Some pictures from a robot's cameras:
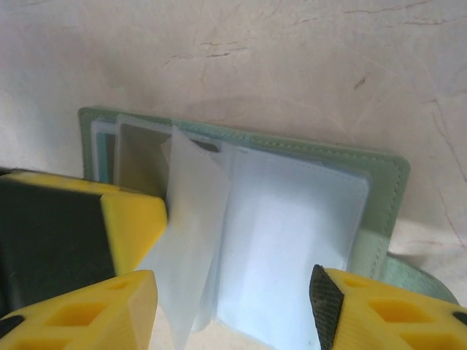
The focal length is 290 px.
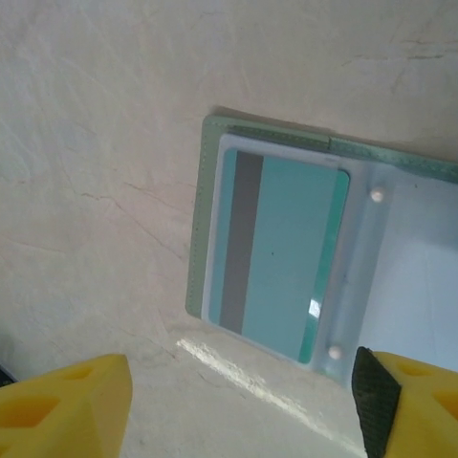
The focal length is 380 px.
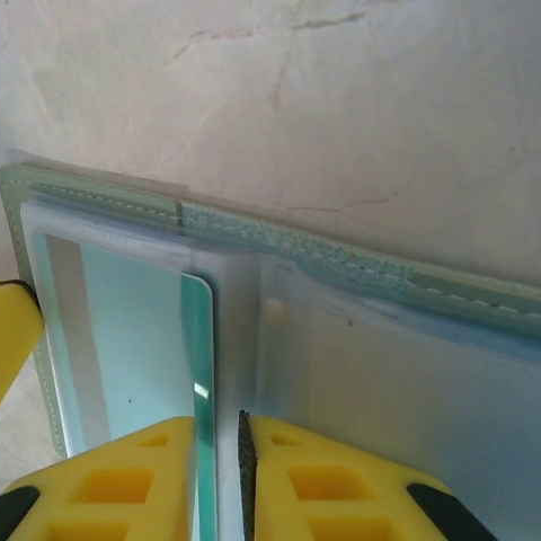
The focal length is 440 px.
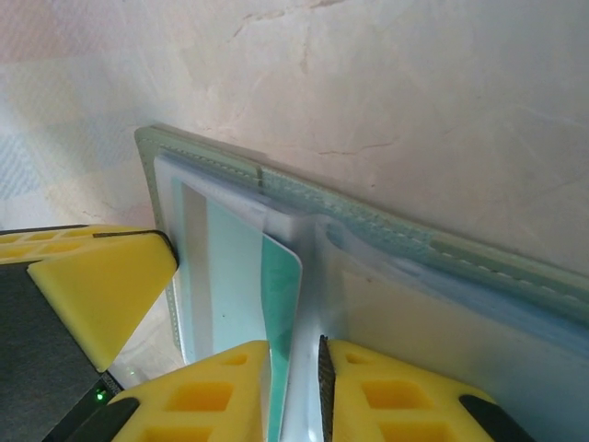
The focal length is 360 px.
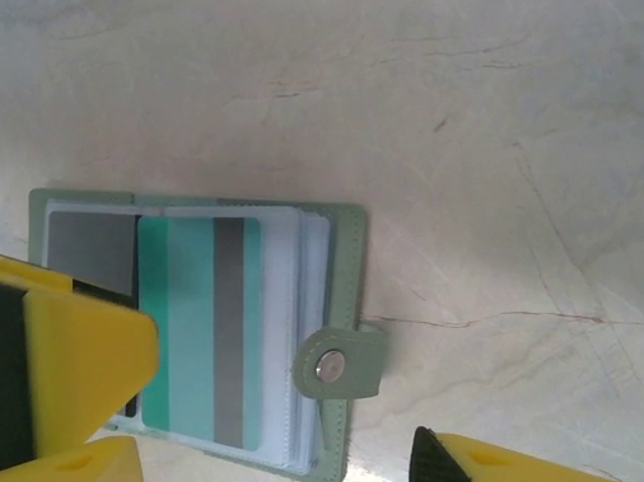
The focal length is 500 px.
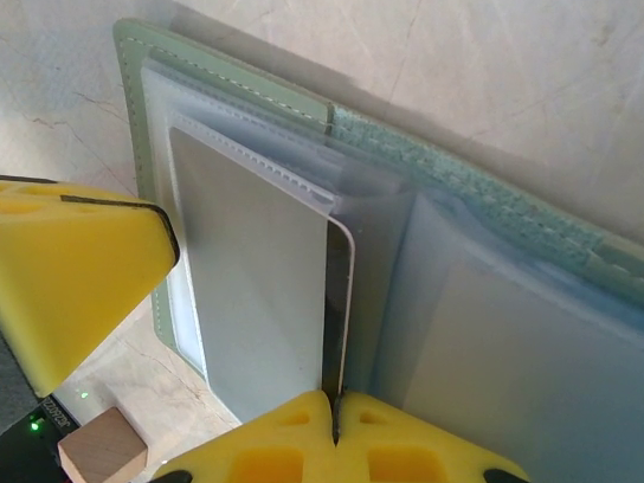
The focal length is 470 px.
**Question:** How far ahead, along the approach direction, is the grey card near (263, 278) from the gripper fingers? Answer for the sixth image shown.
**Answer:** 14 mm

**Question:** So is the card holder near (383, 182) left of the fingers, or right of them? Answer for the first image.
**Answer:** Right

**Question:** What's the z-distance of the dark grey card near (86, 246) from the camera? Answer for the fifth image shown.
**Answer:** 218 mm

